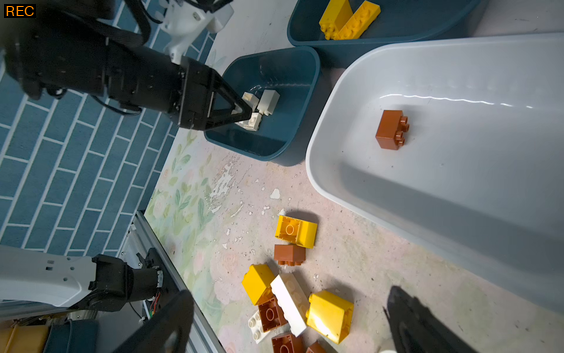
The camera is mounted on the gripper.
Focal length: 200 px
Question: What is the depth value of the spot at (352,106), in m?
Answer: The spot at (352,106) lies at roughly 0.258 metres from the camera.

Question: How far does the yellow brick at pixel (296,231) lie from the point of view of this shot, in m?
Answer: The range from the camera to the yellow brick at pixel (296,231) is 0.276 metres.

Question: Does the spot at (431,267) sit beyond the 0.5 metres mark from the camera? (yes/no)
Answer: no

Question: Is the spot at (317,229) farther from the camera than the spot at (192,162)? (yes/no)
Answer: no

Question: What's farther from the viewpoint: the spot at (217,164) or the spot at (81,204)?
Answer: Between the spot at (217,164) and the spot at (81,204), the greater distance from the camera belongs to the spot at (81,204).

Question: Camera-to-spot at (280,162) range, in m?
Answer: In this image, the depth of the spot at (280,162) is roughly 0.295 metres.

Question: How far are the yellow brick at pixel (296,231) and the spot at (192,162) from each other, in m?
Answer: The yellow brick at pixel (296,231) and the spot at (192,162) are 0.387 metres apart.

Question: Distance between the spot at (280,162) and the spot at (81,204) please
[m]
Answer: The spot at (81,204) lies at a distance from the spot at (280,162) of about 0.647 metres.

